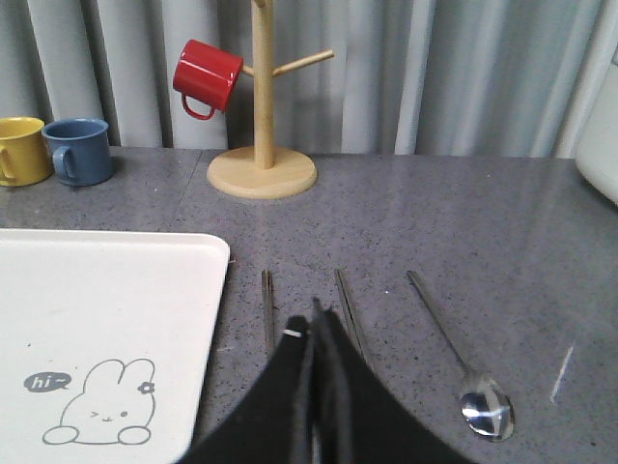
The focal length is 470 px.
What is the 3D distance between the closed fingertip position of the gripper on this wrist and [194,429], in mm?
240

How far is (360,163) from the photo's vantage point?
0.698 meters

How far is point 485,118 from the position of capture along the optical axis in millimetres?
717

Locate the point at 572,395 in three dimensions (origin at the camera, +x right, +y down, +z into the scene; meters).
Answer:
(0.197, 0.129, 0.355)

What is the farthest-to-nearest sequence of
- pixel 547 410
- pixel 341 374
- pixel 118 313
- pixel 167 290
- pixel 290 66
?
pixel 290 66
pixel 167 290
pixel 118 313
pixel 547 410
pixel 341 374

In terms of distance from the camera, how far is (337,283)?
453mm

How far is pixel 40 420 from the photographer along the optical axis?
1.047 feet

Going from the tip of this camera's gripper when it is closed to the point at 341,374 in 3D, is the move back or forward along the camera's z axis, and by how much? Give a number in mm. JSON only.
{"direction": "back", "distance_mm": 32}

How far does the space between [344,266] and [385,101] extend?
32.7 cm

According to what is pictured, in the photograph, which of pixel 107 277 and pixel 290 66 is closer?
pixel 107 277

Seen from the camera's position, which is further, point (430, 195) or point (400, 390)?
point (430, 195)

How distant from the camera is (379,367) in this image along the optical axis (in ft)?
1.218

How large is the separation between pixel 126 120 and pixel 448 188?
1.549 feet

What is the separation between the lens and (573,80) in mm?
685

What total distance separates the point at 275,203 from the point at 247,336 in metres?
0.224

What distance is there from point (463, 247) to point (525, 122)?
31.5cm

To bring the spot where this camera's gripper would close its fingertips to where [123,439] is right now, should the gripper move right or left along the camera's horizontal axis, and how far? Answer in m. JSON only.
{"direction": "left", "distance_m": 0.121}

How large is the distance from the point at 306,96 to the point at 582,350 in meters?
0.488

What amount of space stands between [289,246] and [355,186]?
171mm

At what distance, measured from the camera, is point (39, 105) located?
71.5 centimetres

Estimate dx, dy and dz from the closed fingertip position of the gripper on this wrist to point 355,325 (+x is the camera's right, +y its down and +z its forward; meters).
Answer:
(0.039, 0.057, 0.290)

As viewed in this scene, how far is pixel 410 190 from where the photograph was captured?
63.0 centimetres

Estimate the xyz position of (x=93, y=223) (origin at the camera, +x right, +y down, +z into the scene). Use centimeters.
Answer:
(-23.5, 0.3, 52.9)

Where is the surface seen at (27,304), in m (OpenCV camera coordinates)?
(-0.240, 0.072, 0.414)

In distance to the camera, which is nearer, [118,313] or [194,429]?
[194,429]

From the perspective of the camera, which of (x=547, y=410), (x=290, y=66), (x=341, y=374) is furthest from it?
(x=290, y=66)

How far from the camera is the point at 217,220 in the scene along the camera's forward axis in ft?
1.784
